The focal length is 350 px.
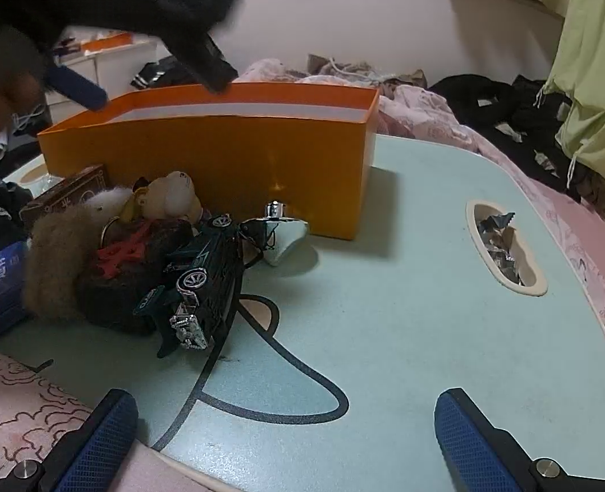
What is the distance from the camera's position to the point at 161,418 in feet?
0.341

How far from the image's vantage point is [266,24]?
4.165 feet

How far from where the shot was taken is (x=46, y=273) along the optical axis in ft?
0.407

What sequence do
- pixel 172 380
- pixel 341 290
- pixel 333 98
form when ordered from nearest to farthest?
pixel 172 380 → pixel 341 290 → pixel 333 98

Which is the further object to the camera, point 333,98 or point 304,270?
point 333,98

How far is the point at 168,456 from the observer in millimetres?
92

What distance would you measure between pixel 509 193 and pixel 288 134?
0.214m

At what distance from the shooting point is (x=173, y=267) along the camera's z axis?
0.132 meters

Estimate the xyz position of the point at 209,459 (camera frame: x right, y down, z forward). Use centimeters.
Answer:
(-2.9, 6.6, 9.3)

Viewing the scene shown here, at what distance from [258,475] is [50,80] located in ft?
0.776

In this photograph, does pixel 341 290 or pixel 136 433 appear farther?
pixel 341 290

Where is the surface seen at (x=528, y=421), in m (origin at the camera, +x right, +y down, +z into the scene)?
(0.088, 0.063, 0.102)

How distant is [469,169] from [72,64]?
155.1 centimetres

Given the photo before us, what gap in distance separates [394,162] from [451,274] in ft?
0.526

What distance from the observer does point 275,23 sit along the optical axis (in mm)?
1258

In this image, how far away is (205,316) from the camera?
0.123 metres

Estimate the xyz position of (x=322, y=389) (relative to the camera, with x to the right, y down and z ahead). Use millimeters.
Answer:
(7, 51, 117)

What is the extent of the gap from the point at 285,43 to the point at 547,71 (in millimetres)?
1088

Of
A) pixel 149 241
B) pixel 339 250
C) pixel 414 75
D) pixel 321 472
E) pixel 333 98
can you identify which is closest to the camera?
pixel 321 472

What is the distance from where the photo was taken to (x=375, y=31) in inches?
46.84

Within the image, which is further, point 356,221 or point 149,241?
point 356,221

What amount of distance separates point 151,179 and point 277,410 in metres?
0.157

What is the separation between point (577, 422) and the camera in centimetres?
9.8
